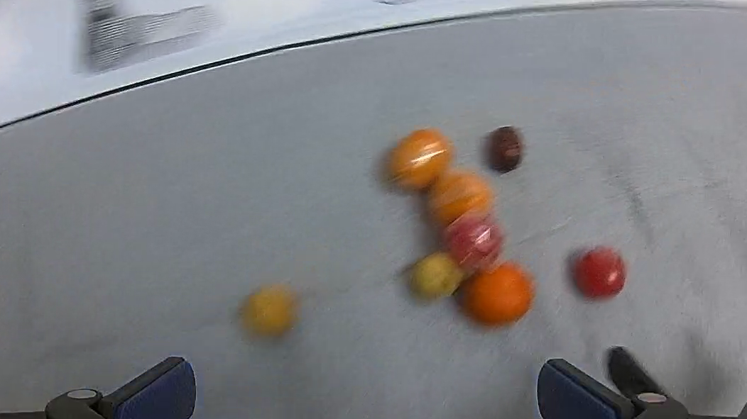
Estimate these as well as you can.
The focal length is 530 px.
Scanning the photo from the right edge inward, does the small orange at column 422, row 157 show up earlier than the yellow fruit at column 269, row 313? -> yes
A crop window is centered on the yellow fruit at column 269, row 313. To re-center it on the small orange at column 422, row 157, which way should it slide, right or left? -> right
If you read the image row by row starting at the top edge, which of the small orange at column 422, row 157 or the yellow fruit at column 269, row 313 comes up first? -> the small orange
